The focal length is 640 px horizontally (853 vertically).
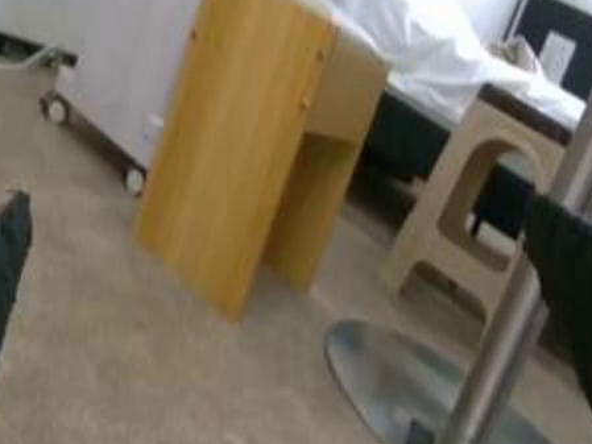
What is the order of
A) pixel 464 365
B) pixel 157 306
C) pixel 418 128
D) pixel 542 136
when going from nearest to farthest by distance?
pixel 157 306, pixel 464 365, pixel 542 136, pixel 418 128

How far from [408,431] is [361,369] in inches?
4.90

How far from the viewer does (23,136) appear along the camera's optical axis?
122.3cm

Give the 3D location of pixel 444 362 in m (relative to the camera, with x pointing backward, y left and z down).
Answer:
(-1.358, -0.303, 0.219)

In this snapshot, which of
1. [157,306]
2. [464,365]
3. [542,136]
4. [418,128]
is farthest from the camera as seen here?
[418,128]

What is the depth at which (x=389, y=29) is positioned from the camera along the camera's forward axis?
2.392m

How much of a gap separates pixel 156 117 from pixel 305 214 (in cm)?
33.0

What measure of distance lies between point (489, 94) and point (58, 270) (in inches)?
51.68

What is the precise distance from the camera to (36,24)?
5.499ft

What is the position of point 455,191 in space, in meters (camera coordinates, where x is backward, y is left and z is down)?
(-1.838, -0.437, -0.062)

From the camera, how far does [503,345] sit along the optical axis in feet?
3.813

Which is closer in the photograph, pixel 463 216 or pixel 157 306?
pixel 157 306

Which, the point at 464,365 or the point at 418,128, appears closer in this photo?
the point at 464,365

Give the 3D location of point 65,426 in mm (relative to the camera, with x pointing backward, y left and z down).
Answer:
(-638, 239, 159)

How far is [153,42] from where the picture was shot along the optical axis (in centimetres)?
125.1

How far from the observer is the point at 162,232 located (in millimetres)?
1074

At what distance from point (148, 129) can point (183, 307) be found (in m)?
0.403

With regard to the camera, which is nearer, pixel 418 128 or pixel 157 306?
pixel 157 306

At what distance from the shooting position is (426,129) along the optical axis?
2.321 m

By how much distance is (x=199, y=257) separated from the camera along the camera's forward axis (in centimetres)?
105.4

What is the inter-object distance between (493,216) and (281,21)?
1.276 metres

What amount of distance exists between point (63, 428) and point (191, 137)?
0.488 meters

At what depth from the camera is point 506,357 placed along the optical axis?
45.76 inches
